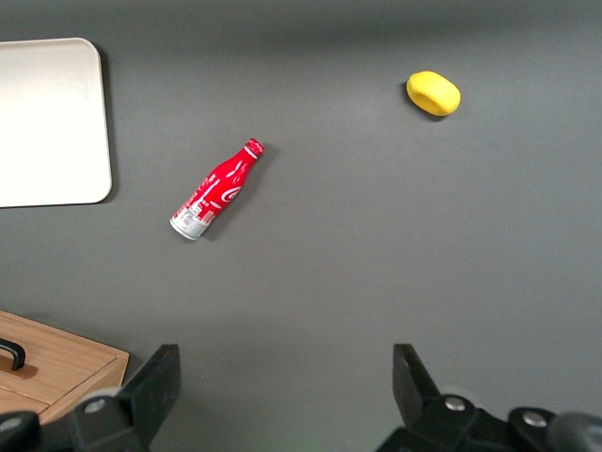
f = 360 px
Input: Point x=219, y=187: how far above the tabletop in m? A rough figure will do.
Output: 0.05 m
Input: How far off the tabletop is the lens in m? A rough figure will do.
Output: 0.60 m
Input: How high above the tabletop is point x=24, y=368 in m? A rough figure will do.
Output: 0.12 m
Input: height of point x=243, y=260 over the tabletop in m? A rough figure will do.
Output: 0.00 m
